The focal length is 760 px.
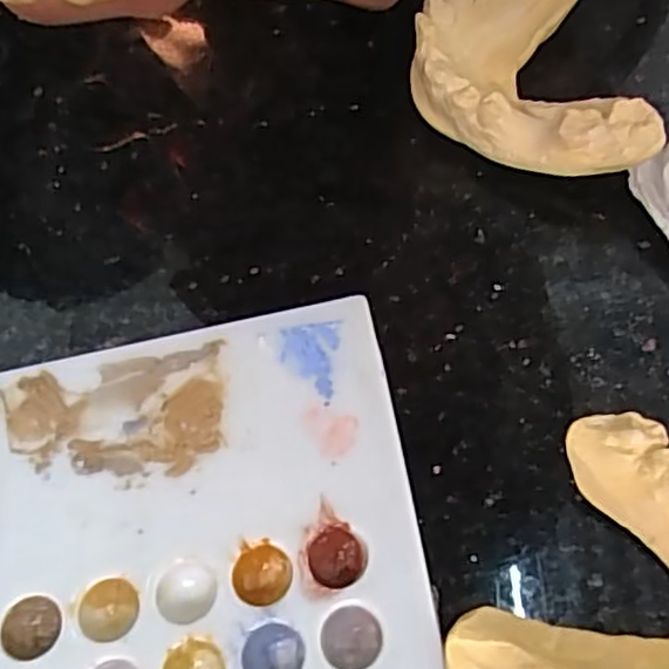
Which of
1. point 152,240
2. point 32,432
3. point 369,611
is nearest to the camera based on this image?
point 369,611

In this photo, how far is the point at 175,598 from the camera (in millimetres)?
140

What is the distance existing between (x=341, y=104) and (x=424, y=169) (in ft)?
0.10

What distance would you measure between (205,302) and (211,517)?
52mm

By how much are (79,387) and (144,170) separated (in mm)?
62

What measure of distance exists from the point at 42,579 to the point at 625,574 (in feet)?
0.35

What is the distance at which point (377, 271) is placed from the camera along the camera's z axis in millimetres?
173

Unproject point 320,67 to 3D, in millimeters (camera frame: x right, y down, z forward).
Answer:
(-4, -71, 199)

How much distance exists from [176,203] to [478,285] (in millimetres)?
76

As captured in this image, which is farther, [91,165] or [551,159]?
[91,165]

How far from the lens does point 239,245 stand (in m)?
0.18

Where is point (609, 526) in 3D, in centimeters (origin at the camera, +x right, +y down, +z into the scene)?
(5.2, 3.6, 14.2)

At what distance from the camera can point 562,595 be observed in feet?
0.46

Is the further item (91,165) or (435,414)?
(91,165)

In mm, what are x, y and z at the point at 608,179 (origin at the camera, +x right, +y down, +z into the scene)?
(64, -36, 172)

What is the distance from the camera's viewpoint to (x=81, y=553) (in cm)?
14.3

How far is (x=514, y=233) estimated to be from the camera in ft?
0.57

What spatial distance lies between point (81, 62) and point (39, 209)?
47mm

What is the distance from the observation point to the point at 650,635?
130mm

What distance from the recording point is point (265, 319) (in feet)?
0.52

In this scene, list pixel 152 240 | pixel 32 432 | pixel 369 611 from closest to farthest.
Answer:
pixel 369 611, pixel 32 432, pixel 152 240

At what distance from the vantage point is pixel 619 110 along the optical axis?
6.22 inches

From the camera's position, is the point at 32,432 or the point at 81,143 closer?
the point at 32,432
